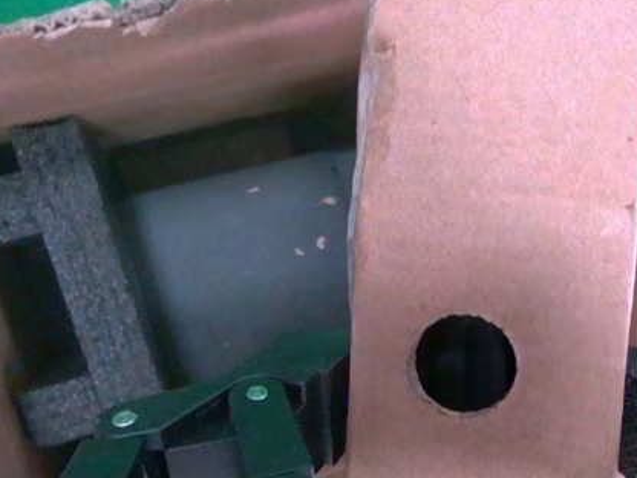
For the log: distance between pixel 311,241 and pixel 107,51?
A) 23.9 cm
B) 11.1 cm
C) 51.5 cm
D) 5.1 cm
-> A
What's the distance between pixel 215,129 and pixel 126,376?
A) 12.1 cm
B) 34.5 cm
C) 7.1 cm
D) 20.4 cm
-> D
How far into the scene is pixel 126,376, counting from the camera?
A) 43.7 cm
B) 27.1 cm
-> A
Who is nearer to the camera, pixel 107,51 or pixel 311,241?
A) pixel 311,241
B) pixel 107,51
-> B
